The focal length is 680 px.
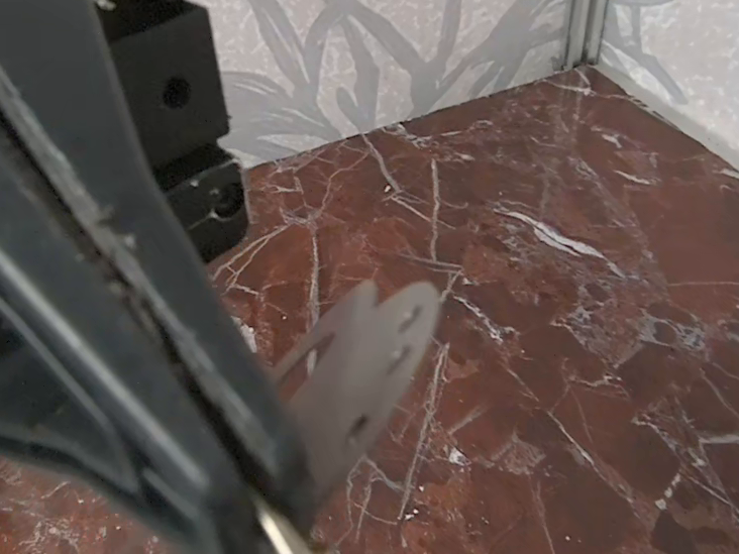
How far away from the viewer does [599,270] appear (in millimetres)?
599

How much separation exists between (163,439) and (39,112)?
4.1cm

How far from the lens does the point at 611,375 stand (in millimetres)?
528

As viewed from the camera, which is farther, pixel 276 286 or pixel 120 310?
pixel 276 286

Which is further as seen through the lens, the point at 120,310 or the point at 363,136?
the point at 363,136

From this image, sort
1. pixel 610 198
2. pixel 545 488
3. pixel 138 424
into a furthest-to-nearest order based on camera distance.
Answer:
pixel 610 198, pixel 545 488, pixel 138 424

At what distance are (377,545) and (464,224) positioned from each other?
29.5cm

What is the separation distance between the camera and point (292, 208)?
0.671 metres

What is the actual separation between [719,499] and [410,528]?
0.186 meters

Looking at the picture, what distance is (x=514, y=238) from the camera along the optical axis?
24.73 inches

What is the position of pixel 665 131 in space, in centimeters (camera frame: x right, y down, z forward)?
(28.3, -13.7, 72.5)

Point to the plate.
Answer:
(359, 384)

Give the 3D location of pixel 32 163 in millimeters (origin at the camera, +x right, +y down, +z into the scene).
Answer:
(-39, -12, 72)

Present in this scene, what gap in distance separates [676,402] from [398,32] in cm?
45.9

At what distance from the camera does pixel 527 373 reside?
1.744ft

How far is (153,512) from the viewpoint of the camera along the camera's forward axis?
0.070 meters

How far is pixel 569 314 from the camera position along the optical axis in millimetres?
569

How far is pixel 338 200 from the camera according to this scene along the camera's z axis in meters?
0.677
